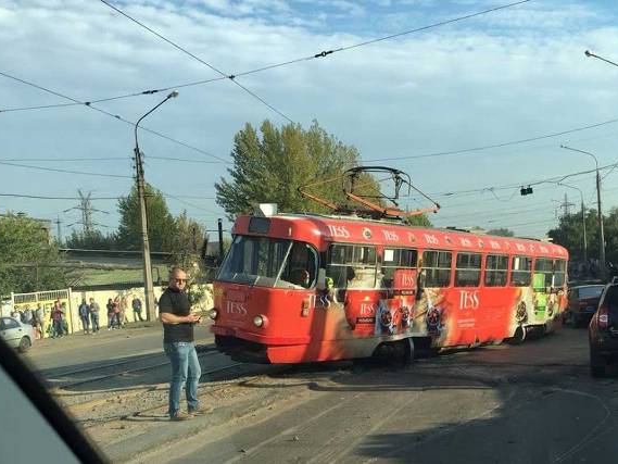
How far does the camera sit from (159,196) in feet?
196

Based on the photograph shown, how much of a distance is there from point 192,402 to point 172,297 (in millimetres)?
1271

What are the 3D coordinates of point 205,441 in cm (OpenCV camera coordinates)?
(-106, 215, 680)

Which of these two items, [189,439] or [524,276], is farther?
[524,276]

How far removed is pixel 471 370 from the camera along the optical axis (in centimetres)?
1123

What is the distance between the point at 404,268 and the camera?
1244 centimetres

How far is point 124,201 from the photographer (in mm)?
61325

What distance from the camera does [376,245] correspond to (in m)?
11.8

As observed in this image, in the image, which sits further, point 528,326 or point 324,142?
point 324,142

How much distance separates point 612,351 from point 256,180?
32.1 metres

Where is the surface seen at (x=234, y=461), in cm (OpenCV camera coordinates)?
(-69, 211, 610)

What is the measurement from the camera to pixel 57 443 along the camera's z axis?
3.15 m

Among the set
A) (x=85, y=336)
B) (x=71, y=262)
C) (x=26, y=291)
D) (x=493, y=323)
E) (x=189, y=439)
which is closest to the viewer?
(x=189, y=439)

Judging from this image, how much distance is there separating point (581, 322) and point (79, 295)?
76.7 feet

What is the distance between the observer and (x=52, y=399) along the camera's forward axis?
334cm

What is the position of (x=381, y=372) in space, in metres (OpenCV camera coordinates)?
(1.25, 2.41, 11.43)

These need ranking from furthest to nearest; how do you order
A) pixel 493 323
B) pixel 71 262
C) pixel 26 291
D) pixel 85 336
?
pixel 71 262, pixel 26 291, pixel 85 336, pixel 493 323

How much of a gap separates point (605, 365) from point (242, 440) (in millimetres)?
5903

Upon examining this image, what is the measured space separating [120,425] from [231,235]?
14.9ft

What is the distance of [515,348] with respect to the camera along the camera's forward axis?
51.6 feet

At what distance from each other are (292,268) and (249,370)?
8.03 feet

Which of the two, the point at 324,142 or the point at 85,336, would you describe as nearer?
the point at 85,336

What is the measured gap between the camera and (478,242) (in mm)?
15048
